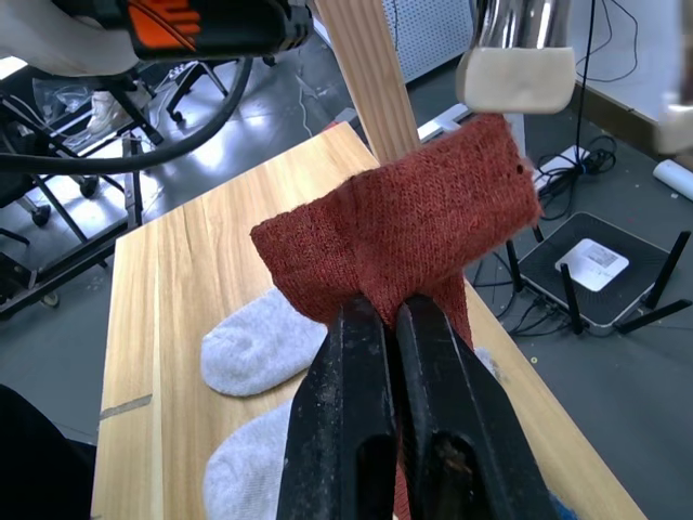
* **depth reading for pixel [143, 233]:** 0.465 m.
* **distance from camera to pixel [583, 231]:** 0.961 m.
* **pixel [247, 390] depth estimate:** 0.287 m.
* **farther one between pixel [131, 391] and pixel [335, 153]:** Pixel [335, 153].
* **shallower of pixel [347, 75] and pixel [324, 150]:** Pixel [347, 75].
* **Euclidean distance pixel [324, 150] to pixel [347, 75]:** 0.128 m.
